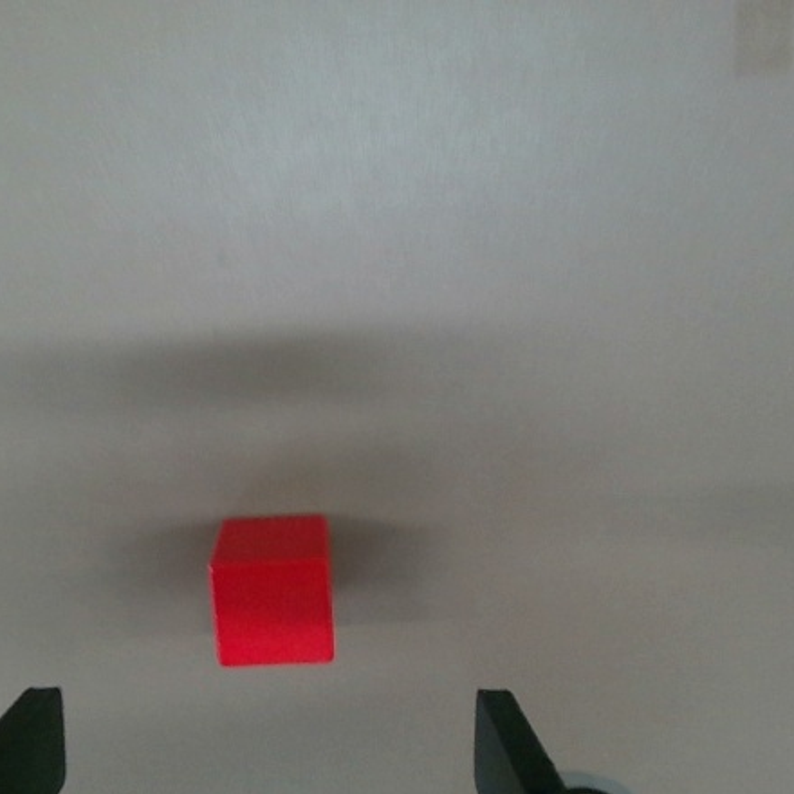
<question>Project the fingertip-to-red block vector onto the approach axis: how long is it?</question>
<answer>Approximately 11.7 cm</answer>
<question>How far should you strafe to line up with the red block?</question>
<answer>0.8 cm left</answer>
